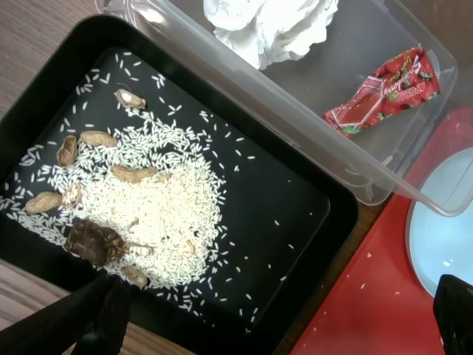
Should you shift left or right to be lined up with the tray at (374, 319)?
right
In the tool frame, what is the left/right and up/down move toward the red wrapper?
right by 0.120 m / up by 0.016 m
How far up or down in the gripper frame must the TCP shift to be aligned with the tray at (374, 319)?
down by 0.224 m
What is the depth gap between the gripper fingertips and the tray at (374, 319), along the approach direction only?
about 0.178 m
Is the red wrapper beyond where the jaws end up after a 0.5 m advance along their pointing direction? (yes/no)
no
